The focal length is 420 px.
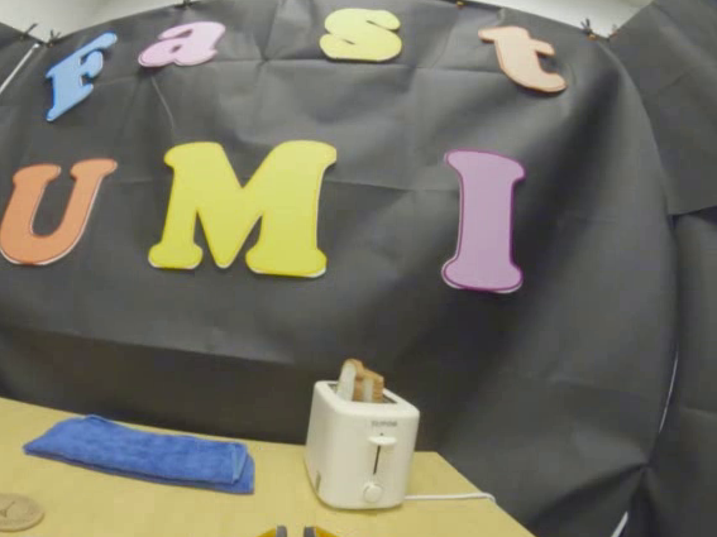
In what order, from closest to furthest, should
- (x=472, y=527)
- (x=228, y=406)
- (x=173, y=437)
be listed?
(x=472, y=527) → (x=173, y=437) → (x=228, y=406)

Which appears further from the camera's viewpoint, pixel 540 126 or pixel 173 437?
pixel 540 126

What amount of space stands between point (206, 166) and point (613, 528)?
115.7cm

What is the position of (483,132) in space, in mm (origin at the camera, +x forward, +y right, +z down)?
(764, 249, -316)

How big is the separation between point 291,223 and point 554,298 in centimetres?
48.7

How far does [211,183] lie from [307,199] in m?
0.189

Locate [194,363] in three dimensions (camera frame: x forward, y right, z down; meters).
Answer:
(0.690, -0.294, 0.184)

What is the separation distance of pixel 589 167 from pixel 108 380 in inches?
42.06

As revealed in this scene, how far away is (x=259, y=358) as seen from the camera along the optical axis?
0.697 metres

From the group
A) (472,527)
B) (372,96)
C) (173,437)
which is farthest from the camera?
(372,96)

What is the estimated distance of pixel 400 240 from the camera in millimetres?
728

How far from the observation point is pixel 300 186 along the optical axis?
754 millimetres

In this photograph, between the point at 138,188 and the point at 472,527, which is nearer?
the point at 472,527

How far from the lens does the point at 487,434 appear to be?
26.58 inches

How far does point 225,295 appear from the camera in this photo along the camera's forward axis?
2.371 ft

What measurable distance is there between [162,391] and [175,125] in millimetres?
624

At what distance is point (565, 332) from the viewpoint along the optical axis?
0.683 m

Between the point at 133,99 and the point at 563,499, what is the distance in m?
1.316

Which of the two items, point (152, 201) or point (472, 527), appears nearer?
point (472, 527)

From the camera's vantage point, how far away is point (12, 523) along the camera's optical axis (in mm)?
228

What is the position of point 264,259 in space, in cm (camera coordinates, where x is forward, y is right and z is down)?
(73.0, -16.2, -2.2)

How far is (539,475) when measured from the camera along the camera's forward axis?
0.634 metres

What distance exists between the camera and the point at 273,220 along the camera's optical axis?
74.2cm
